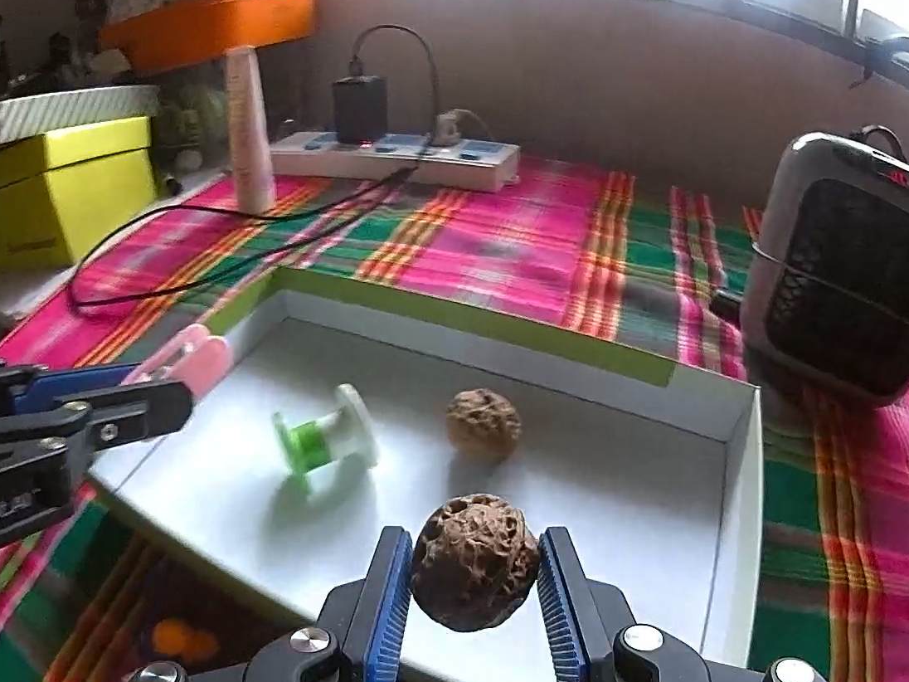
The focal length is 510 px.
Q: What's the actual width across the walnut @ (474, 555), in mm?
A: approx. 27 millimeters
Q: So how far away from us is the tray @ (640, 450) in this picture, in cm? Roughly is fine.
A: approx. 21 centimeters
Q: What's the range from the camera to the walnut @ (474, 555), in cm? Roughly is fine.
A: approx. 10 centimeters
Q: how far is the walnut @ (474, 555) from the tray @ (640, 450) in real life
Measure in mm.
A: approx. 125 millimeters
